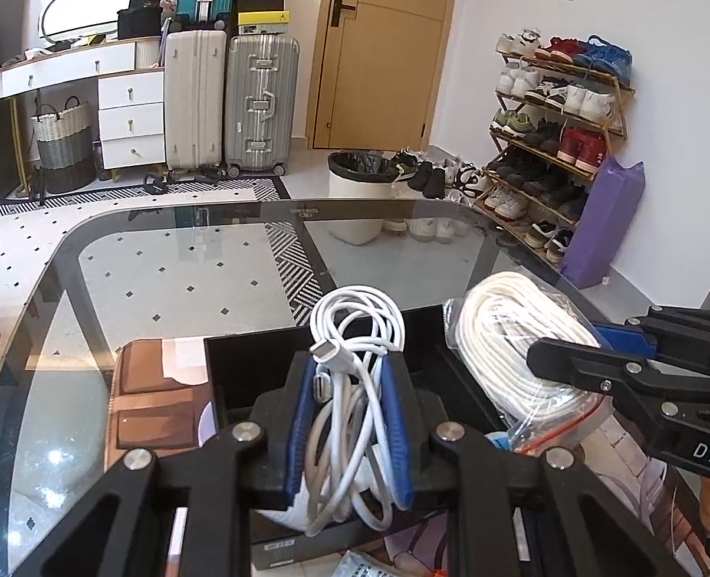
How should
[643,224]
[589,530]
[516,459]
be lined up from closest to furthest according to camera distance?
1. [589,530]
2. [516,459]
3. [643,224]

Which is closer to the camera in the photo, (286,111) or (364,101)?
(286,111)

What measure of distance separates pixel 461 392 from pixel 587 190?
1560 mm

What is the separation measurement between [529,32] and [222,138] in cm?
160.9

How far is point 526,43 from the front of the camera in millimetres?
1254

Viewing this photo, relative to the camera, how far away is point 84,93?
1.416 meters

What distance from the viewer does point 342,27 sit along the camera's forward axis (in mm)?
1834

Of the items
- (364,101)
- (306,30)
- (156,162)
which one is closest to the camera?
(156,162)

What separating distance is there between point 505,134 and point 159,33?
5.842ft

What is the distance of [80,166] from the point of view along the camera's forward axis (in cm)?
141.2

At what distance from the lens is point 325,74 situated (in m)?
2.005

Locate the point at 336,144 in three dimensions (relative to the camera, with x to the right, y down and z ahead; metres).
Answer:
(-0.127, -0.984, 2.352)

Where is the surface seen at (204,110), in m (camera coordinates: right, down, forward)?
(-0.722, -0.849, 1.480)

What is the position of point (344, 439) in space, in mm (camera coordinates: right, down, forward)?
(-3, 50, 113)

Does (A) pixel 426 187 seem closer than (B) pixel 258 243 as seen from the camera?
No

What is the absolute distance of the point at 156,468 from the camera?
67mm

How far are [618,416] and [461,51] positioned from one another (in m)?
2.500

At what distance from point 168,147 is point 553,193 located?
6.072 feet

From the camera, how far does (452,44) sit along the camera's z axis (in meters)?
2.066

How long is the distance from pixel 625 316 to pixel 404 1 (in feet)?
7.383

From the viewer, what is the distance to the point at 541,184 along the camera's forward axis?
148.1 centimetres

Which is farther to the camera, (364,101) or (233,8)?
(364,101)

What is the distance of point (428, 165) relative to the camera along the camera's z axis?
1.976 metres
